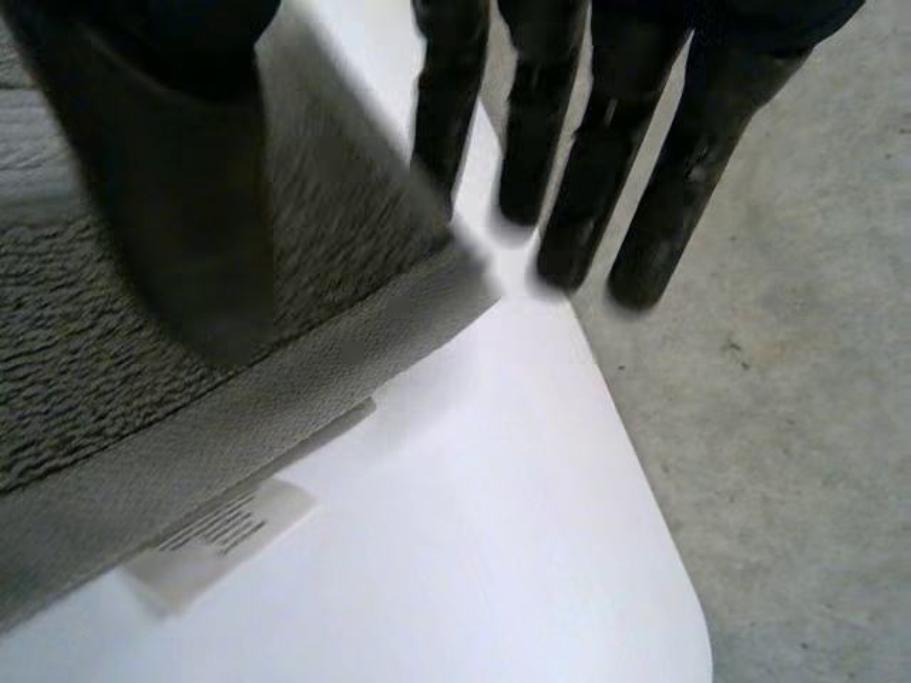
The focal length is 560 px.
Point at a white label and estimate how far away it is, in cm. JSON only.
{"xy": [212, 532], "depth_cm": 15.1}
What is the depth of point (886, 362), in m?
0.397
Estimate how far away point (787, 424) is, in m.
0.434
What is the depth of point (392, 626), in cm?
18.9
